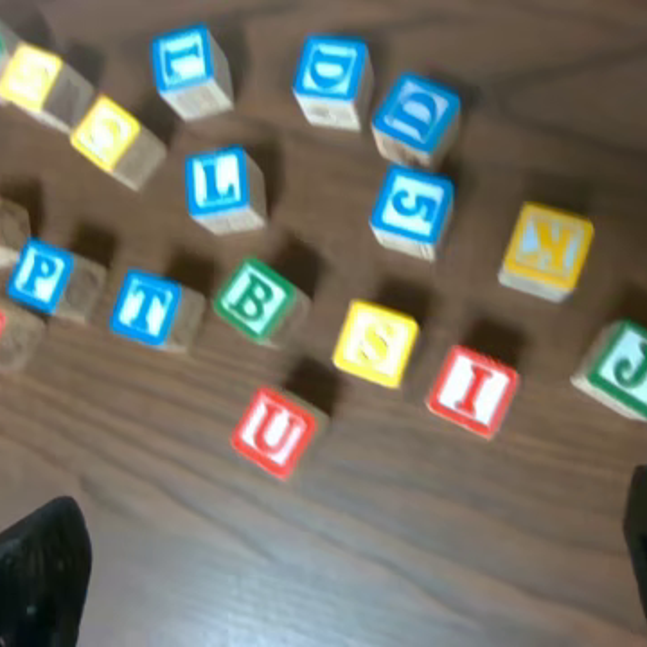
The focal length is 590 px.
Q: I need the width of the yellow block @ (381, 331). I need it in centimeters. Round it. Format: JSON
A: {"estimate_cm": 3}
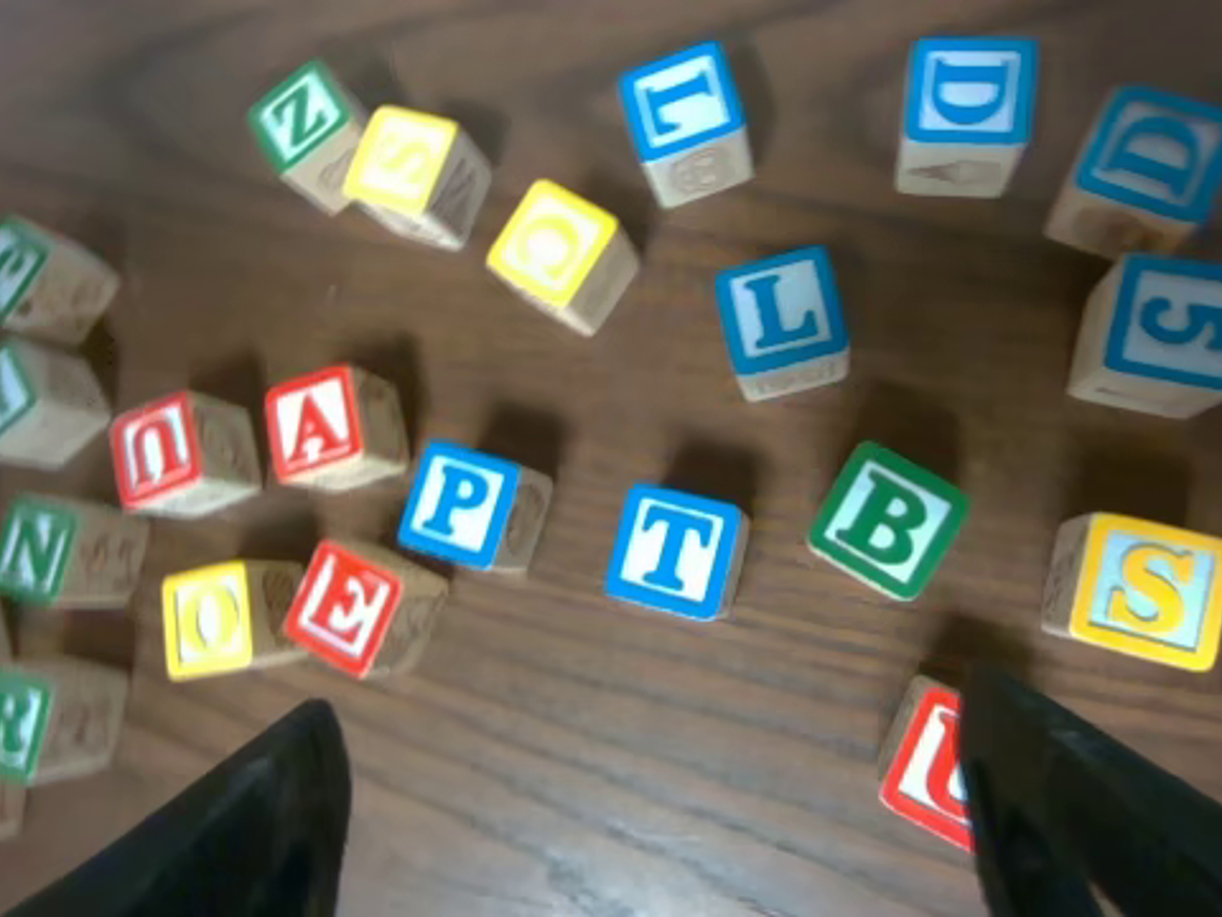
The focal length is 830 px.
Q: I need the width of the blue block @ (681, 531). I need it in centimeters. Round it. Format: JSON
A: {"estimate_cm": 3}
